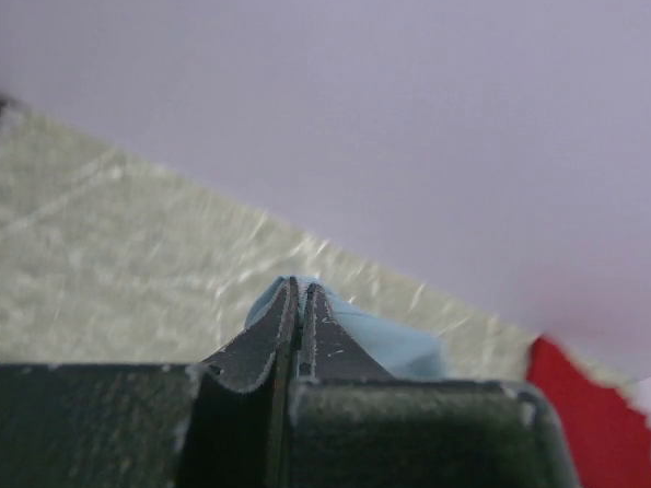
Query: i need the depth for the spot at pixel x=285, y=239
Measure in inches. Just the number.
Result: 25.0
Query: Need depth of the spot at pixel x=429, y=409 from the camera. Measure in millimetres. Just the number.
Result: 32
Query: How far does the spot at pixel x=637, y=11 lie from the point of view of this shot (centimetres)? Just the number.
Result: 37.6
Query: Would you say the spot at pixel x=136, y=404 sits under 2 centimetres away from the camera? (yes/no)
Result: No
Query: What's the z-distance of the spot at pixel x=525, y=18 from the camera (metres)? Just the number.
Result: 0.394
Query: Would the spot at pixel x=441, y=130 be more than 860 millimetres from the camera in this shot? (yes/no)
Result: No
